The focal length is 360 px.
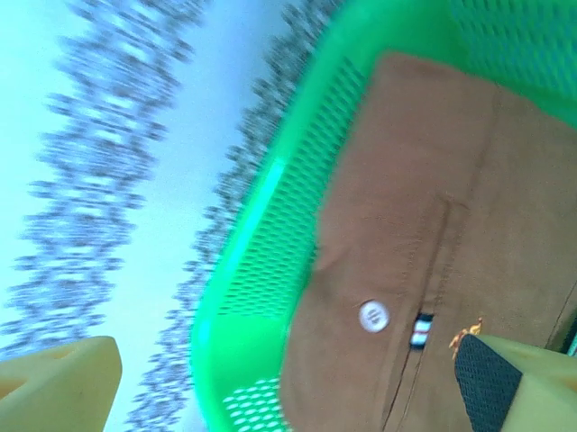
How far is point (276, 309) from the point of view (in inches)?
14.37

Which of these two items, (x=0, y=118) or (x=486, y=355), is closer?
(x=486, y=355)

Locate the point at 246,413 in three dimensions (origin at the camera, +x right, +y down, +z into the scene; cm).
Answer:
(-3.7, 17.0, 30.9)

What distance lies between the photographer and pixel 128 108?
24.9 centimetres

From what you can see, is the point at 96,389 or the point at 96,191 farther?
the point at 96,191

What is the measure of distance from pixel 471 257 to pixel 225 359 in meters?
0.24

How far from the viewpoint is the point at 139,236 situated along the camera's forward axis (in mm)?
302

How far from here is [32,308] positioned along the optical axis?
0.912 ft

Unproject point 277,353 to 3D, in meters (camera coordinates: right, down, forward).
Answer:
(-0.012, 0.136, 0.360)

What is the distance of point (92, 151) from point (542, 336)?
12.87 inches

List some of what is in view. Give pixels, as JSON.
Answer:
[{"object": "long pants", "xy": [424, 225]}, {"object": "green basket", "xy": [261, 243]}]

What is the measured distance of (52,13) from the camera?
0.659 feet

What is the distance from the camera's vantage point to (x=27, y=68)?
206 mm

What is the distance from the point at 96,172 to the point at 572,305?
332 millimetres

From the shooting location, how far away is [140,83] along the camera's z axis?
245mm

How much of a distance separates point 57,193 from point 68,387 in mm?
217

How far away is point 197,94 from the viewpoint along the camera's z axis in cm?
27.2

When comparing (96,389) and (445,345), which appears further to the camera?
(445,345)
